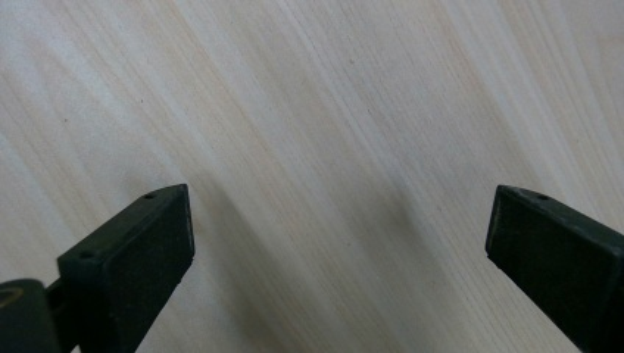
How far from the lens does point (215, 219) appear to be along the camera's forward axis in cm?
10.7

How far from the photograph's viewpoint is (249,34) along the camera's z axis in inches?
4.18

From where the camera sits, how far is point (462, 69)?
0.118 m

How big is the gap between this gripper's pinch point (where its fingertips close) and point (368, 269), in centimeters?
3.0

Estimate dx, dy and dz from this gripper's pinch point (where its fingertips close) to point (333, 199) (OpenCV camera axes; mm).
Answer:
(-1, 2, 0)

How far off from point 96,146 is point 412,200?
0.108 m

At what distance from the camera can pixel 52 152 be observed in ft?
0.326

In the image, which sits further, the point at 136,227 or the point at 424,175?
the point at 424,175

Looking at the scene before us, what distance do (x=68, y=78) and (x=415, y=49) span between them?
11.5 cm

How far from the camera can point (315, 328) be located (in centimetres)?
11.4

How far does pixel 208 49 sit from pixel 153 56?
17 mm

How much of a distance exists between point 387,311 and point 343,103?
7.7 centimetres

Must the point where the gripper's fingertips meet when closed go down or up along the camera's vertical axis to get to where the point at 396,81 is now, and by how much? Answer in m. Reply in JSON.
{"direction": "up", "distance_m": 0.040}

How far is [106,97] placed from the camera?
101mm

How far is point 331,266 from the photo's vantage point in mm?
114

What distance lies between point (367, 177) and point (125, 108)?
8.3 centimetres

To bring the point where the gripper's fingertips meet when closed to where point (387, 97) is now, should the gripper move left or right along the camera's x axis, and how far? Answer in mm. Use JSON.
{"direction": "right", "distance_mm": 18}

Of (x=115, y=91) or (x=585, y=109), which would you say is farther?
(x=585, y=109)

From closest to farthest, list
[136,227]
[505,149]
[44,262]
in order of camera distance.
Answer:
[136,227], [44,262], [505,149]

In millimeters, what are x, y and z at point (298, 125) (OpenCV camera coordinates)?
(-5, -17, 110)

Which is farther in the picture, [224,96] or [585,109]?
[585,109]

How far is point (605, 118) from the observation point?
12.8cm

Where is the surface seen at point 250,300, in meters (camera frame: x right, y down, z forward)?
(-0.021, 0.043, 0.110)

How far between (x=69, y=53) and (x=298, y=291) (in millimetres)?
107

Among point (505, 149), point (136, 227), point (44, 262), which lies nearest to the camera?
point (136, 227)

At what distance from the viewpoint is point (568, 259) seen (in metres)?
0.065

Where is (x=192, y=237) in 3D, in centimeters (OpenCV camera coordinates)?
(-3.7, 1.9, 9.8)
